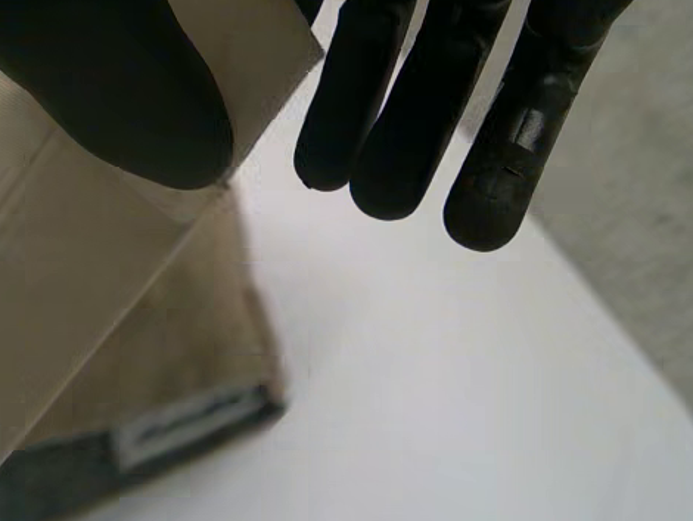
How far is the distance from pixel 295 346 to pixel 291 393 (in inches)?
1.13

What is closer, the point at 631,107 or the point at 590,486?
the point at 590,486

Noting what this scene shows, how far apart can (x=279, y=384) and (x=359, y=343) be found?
0.239 feet

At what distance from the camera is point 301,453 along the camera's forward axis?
0.959ft

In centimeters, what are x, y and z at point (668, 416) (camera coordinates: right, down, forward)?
(32.8, 15.9, 62.4)

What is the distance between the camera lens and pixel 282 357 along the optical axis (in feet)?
1.03

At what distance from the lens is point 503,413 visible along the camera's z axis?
0.43m

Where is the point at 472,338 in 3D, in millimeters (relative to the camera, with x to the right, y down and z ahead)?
(95, 59, 451)

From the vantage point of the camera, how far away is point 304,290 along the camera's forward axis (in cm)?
35.3

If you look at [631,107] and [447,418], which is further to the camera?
[631,107]

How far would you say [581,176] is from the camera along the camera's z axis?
65.5cm

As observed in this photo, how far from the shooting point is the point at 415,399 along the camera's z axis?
1.213 feet

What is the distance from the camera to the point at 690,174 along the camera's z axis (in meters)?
0.60

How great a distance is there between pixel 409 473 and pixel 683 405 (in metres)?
0.48

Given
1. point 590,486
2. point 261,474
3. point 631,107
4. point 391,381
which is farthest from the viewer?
point 631,107

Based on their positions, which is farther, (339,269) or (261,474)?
(339,269)

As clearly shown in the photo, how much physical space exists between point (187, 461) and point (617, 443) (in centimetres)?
40.3

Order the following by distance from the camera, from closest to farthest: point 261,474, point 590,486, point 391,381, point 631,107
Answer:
point 261,474, point 391,381, point 590,486, point 631,107

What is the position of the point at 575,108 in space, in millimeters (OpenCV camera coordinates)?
(245, -164, 634)

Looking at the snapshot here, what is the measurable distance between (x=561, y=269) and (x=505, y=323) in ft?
0.64

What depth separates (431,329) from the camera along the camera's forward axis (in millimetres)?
420

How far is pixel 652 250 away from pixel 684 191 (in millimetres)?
70

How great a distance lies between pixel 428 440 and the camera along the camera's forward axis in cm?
35.8
